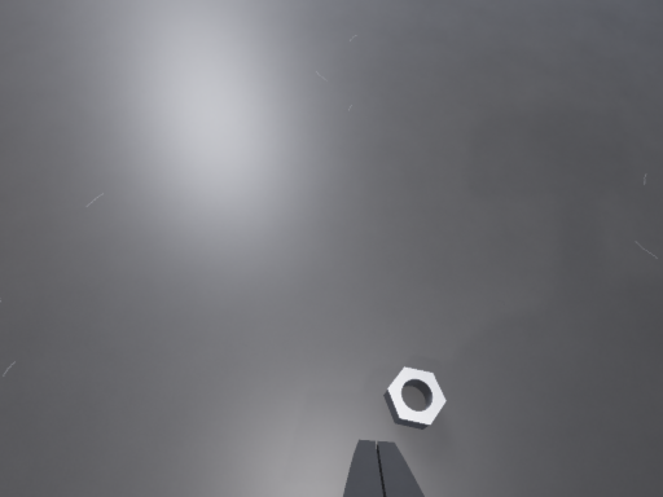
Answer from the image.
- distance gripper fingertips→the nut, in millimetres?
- 31 millimetres
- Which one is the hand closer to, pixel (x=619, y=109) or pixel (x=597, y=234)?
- pixel (x=597, y=234)
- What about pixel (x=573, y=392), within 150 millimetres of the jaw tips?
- yes
